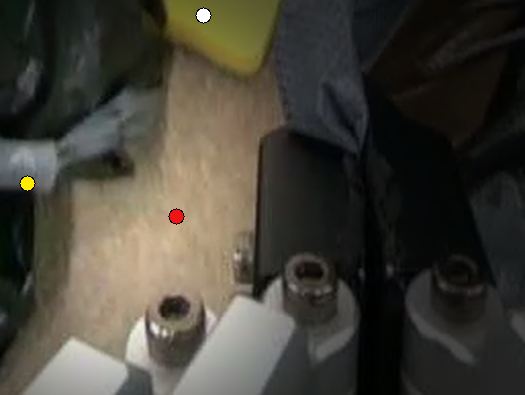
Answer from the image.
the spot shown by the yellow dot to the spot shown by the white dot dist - 150 millimetres
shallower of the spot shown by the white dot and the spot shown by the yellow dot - The spot shown by the yellow dot
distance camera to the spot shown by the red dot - 393 millimetres
